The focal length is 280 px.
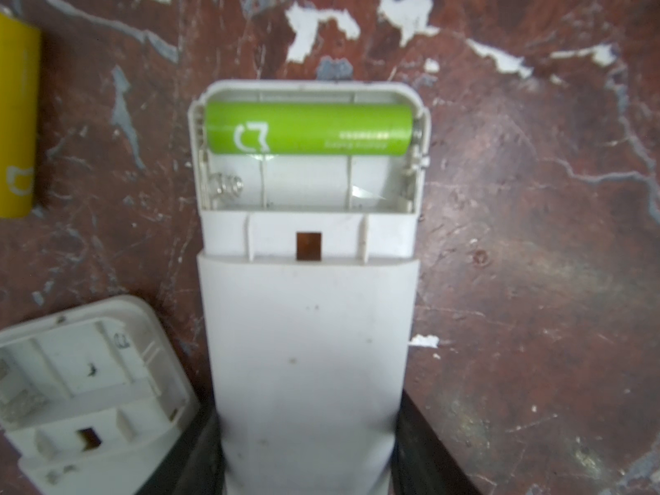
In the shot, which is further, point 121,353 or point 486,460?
point 486,460

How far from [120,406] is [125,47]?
8.9cm

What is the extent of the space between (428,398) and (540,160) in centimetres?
7.7

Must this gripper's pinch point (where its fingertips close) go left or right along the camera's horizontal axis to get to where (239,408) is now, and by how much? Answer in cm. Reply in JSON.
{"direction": "left", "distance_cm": 1.8}

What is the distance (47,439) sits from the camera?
78 mm

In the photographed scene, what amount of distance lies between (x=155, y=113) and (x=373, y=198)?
2.28 inches

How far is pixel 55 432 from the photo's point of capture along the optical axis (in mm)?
78

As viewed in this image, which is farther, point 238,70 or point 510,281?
point 510,281

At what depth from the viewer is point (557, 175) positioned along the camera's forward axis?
3.05 inches

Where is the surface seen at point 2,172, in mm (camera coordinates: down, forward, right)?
(-17, 61, -78)

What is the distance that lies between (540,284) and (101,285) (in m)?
0.132

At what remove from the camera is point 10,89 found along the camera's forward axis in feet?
0.186

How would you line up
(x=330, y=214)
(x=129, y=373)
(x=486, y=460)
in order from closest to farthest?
(x=330, y=214), (x=129, y=373), (x=486, y=460)

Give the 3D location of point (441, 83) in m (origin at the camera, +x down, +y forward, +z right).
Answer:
(-0.037, 0.069, 0.027)

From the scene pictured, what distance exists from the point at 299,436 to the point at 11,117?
10.2 centimetres

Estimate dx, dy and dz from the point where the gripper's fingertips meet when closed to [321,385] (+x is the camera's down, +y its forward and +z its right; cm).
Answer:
(-1.7, -2.2, 0.5)

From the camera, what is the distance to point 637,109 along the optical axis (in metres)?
0.074

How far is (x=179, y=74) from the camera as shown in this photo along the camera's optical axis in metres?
0.065

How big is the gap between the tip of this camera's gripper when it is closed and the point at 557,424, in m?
0.089

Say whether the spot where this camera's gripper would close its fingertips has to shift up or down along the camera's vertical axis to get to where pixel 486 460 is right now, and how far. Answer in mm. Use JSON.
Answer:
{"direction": "down", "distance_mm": 24}

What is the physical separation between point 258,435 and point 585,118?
0.379ft

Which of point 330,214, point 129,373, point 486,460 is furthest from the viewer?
point 486,460

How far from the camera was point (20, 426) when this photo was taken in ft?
0.256

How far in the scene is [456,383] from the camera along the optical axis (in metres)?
0.097

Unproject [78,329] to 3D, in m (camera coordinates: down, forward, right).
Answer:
(0.022, 0.076, -0.074)

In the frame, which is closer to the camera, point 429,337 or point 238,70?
point 238,70

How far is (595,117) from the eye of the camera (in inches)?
2.89
